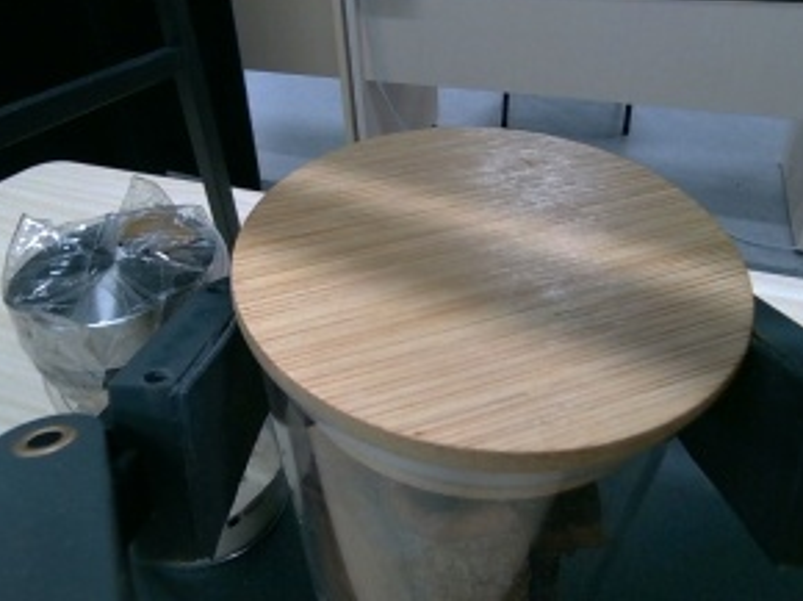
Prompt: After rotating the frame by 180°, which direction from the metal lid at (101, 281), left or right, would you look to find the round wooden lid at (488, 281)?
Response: left

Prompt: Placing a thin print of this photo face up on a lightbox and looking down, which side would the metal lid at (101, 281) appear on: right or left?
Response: left

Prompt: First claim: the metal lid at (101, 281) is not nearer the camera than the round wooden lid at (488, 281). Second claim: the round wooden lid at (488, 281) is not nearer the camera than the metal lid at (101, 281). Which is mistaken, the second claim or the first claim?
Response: the second claim

